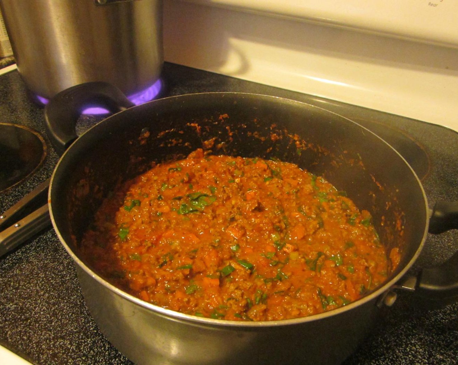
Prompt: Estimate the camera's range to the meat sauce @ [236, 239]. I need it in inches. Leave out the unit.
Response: 15.9

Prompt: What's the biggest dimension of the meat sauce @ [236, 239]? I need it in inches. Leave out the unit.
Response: 8.9

